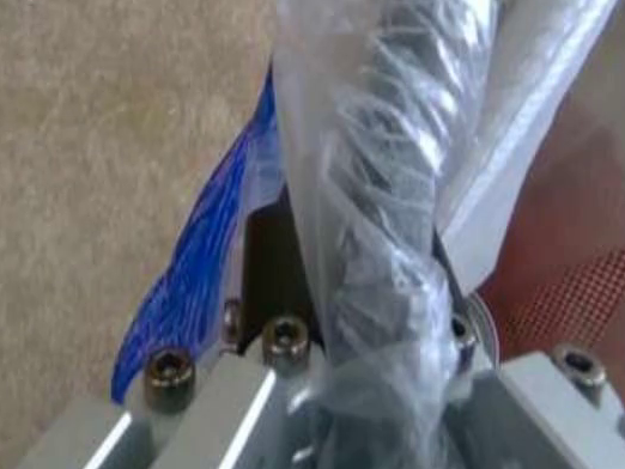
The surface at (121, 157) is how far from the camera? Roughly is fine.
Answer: It's about 51 centimetres away.
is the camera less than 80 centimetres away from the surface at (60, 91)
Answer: Yes.
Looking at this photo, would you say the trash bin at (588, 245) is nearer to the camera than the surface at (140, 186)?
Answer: Yes.
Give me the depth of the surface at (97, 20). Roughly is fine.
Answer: Roughly 56 centimetres from the viewpoint.
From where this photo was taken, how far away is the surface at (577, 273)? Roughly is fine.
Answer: 25 centimetres or so.
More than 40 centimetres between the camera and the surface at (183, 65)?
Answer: Yes.
